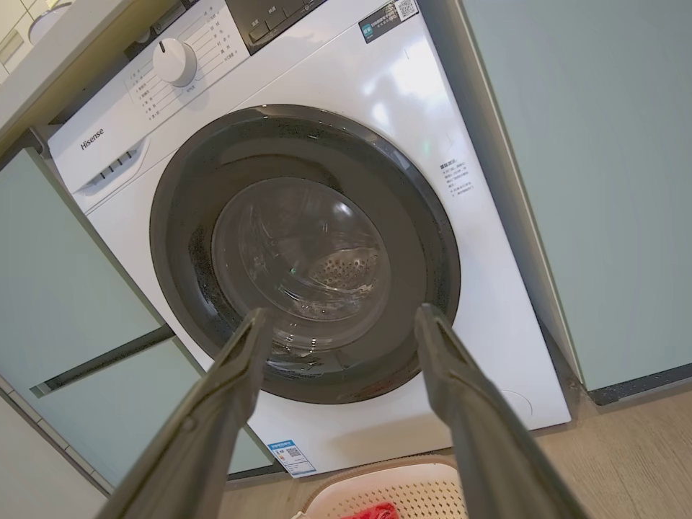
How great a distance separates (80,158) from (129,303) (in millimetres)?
267

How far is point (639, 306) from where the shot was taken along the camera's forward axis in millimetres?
515

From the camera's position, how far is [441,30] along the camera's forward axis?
1.363ft

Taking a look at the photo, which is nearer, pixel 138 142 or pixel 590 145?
pixel 590 145

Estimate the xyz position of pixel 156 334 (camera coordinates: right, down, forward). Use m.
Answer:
(-0.372, 0.149, 0.681)

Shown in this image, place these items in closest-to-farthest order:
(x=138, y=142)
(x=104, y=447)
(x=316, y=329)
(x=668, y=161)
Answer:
(x=668, y=161) → (x=138, y=142) → (x=316, y=329) → (x=104, y=447)

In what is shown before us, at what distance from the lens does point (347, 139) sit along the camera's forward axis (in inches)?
17.10

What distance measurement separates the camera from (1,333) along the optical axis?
75.3cm

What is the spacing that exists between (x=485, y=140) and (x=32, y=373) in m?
1.069

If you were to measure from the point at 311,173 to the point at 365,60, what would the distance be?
6.06 inches

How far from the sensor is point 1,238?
2.080 feet

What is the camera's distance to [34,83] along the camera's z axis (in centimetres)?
47.8

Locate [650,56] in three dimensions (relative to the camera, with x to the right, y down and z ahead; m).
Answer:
(0.350, -0.233, 0.392)

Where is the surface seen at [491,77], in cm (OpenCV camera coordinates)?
(17.5, -21.9, 42.1)

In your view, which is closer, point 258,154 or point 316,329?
point 258,154

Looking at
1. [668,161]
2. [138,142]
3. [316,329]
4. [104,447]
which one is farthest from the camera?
[104,447]

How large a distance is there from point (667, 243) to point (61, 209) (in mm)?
935

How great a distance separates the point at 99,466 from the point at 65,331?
47.3 centimetres

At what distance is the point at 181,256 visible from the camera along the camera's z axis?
22.21 inches

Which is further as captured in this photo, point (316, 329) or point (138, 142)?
point (316, 329)

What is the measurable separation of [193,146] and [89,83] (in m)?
0.222

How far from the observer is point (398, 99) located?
43.9 cm

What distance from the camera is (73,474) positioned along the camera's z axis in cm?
93.6
